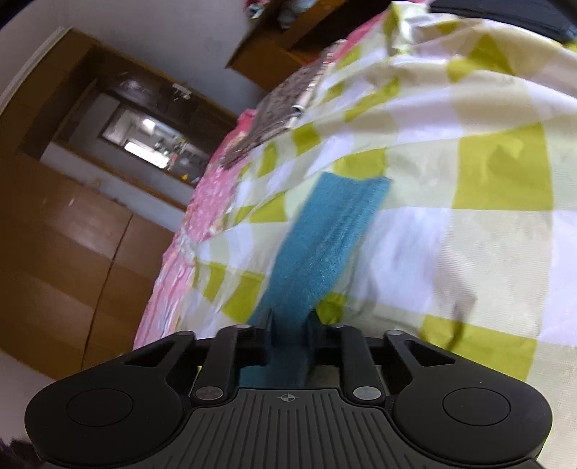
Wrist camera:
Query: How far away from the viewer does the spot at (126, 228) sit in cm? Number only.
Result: 181.2
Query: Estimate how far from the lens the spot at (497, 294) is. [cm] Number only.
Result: 8.0
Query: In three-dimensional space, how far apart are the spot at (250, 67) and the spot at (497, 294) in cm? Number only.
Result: 139.3
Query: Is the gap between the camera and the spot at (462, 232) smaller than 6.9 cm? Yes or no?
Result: no
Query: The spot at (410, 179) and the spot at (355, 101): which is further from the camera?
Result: spot at (355, 101)
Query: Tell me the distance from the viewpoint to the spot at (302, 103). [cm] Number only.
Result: 37.3
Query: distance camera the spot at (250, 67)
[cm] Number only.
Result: 109.5
